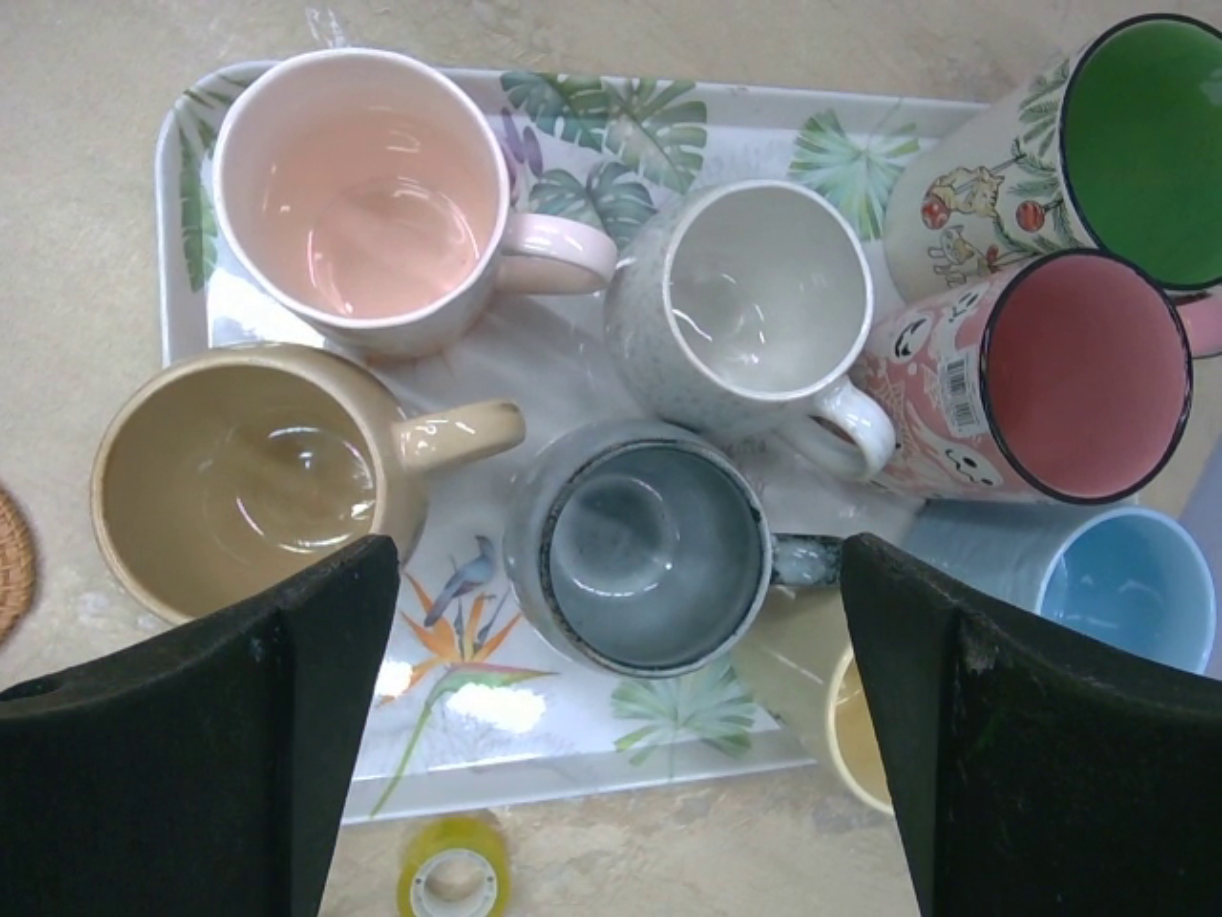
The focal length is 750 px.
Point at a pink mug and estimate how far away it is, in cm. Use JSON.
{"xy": [1028, 383], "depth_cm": 31.5}
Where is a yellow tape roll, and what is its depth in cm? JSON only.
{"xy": [461, 841], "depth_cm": 31.6}
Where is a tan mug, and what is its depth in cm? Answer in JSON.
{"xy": [256, 457], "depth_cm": 28.4}
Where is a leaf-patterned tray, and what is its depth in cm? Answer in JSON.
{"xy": [485, 717], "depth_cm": 32.5}
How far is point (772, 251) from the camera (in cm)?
29.6
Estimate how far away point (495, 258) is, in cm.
24.2
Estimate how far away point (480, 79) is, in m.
0.31
